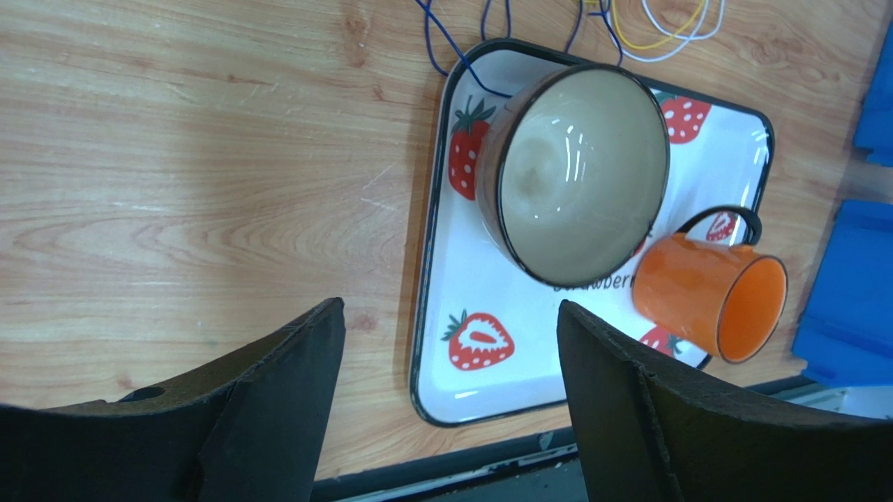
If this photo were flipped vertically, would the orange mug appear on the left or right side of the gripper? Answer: right
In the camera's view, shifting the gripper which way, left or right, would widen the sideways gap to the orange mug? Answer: left
